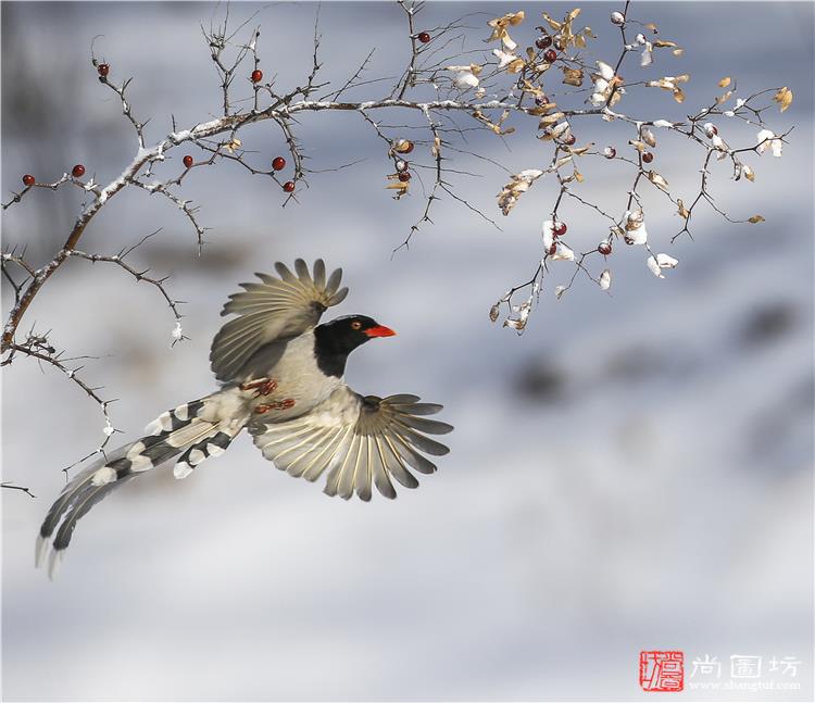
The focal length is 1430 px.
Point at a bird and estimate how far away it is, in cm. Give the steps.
Location: (273, 405)
Endpoints: (41, 526), (393, 334)
Apparent size = sqrt((393 - 41)**2 + (526 - 334)**2) = 401 px
True size ~ 46.0 cm
Distance = focal length * true size / apparent size = 1430 * 46.0 / 401 = 164.0 cm
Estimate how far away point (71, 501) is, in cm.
164.2
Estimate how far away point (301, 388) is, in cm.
164.1
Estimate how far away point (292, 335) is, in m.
1.628
